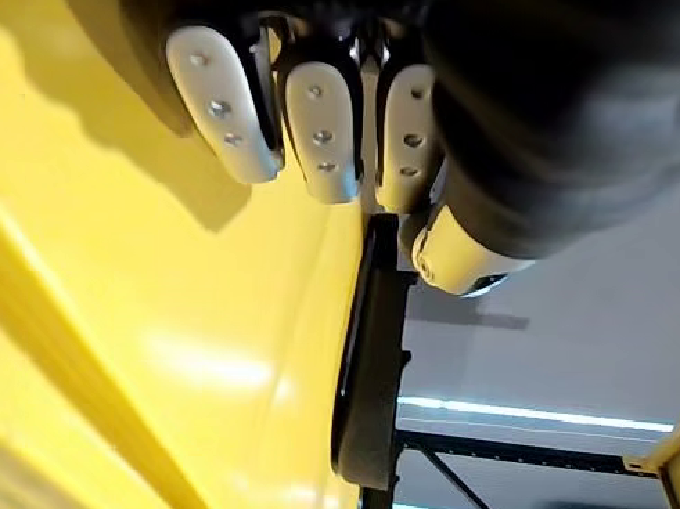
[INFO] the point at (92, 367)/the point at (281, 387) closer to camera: the point at (92, 367)
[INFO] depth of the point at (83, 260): 0.08 m
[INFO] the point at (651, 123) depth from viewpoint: 0.05 m
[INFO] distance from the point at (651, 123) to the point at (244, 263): 0.12 m
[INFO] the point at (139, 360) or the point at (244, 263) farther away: the point at (244, 263)
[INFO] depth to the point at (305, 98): 0.09 m
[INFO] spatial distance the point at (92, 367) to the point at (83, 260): 0.02 m
